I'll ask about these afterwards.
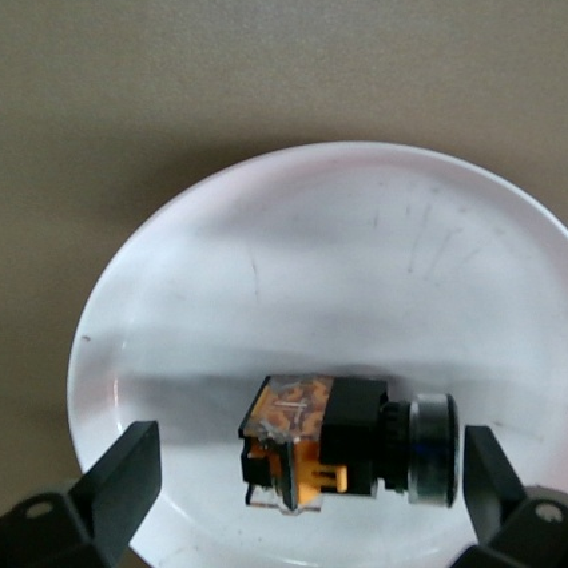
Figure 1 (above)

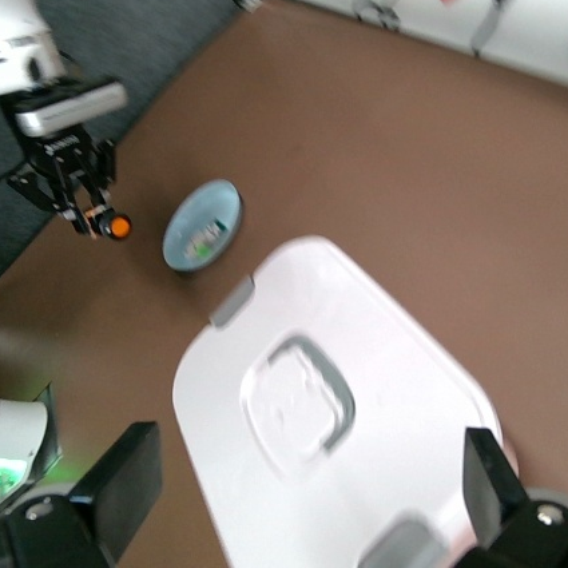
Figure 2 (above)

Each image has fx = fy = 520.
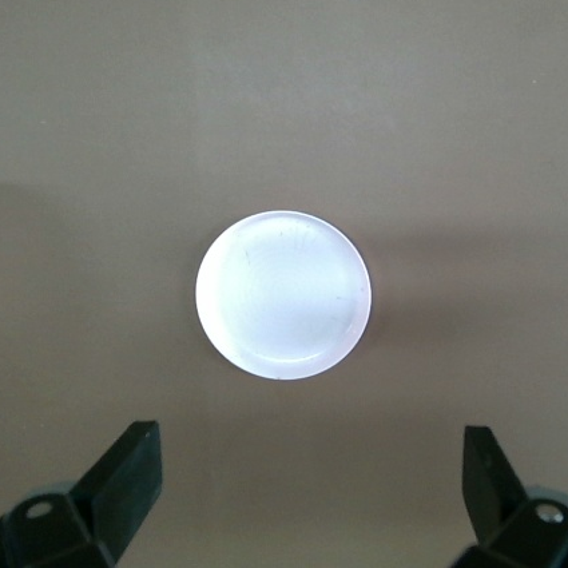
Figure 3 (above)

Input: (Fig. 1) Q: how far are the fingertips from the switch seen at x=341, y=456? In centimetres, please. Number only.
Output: 1.2
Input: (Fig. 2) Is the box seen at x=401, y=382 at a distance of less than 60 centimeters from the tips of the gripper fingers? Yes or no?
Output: Yes
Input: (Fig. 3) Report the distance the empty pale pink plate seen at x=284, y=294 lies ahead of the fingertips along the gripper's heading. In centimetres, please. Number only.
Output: 39.7
